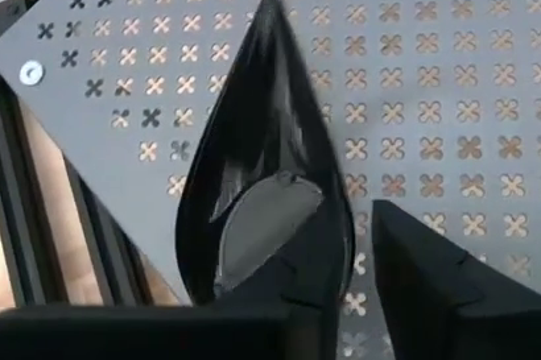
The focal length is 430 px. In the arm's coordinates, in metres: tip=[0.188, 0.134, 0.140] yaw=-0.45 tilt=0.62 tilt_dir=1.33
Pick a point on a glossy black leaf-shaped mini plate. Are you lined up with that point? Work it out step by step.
Glossy black leaf-shaped mini plate: at (264, 157)
Where the gripper would land if lowered straight down: (363, 228)
Gap right in the picture ~ -0.027 m
Gap up in the picture ~ 0.019 m
Picture right, in the arm's axes = (cos(yaw), sin(yaw)) = (cos(-0.45), sin(-0.45)) = (0.900, -0.435)
Picture up, in the arm's axes = (-sin(yaw), cos(yaw)) = (0.435, 0.900)
Move = gap right * picture right + gap up * picture up = -0.027 * (0.900, -0.435) + 0.019 * (0.435, 0.900) = (-0.016, 0.029) m
New position = tip + move = (0.188, 0.134) + (-0.016, 0.029) = (0.172, 0.163) m
Distance to move = sqrt((-0.016)**2 + 0.029**2) = 0.033 m
Lined up (within 0.02 m)? 0.033 >= 0.02, so no
